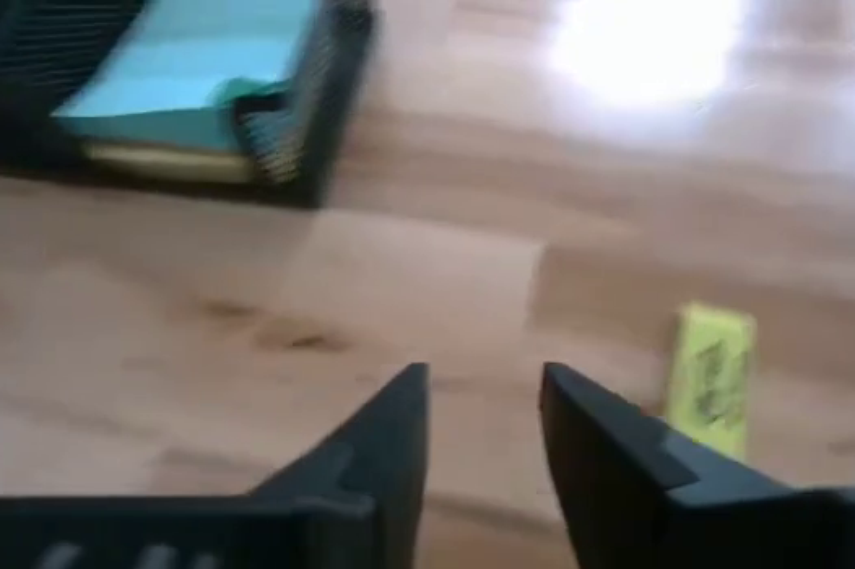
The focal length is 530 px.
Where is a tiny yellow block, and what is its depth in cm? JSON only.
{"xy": [716, 334], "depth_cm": 16.7}
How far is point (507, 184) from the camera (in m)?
0.198
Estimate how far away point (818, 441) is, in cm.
15.1
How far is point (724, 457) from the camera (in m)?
0.066
